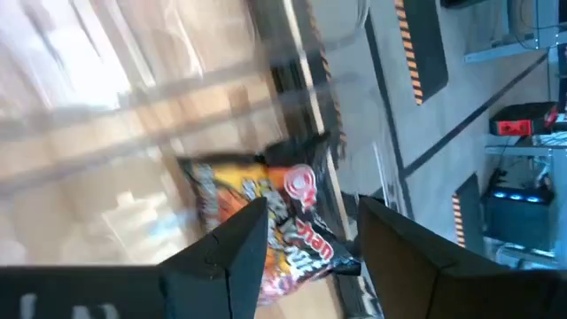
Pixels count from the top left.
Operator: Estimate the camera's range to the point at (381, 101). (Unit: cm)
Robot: It's about 178.8 centimetres away.
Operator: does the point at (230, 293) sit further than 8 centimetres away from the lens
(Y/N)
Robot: N.
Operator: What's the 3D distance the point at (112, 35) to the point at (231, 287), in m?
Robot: approx 0.192 metres
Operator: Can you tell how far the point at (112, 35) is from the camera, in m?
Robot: Looks like 0.182 metres.
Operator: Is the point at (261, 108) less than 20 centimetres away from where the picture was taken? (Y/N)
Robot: N.
